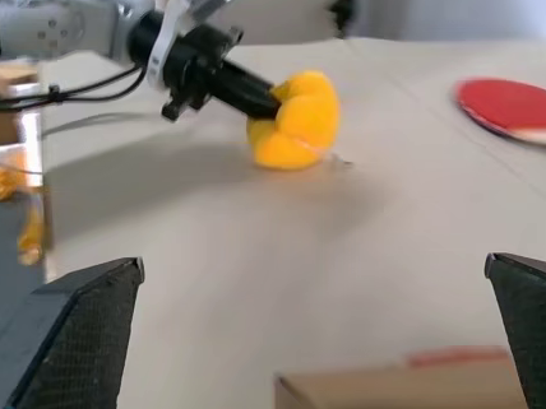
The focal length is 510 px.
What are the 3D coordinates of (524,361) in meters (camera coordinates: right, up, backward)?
(0.045, -0.028, -0.086)

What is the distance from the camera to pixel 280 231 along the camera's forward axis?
36.5 centimetres

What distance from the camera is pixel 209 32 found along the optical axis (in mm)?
399

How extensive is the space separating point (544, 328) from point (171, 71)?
1.191 feet

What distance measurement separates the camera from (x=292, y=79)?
1.312 ft

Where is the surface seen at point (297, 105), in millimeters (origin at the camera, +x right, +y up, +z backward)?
(19, 76, -394)

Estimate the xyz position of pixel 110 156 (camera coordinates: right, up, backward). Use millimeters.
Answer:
(-136, 40, -432)

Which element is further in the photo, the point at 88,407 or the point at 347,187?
the point at 347,187

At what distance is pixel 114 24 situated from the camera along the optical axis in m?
0.403

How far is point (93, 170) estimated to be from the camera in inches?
16.33

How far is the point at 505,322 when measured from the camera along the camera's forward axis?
0.096m

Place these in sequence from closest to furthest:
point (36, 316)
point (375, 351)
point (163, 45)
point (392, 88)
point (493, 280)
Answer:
point (36, 316), point (493, 280), point (375, 351), point (163, 45), point (392, 88)

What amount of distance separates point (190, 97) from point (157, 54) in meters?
0.041

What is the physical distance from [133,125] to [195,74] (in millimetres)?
107

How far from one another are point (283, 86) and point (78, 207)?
7.12 inches

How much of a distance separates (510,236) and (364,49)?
40.9 centimetres

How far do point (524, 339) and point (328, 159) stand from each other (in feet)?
1.214

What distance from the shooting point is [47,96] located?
18.75 inches

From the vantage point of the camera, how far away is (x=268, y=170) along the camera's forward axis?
1.409 feet

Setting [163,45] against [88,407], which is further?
[163,45]

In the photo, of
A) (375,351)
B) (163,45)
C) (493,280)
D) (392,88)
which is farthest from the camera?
(392,88)

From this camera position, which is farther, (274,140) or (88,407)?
(274,140)

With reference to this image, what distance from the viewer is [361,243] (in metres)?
0.357
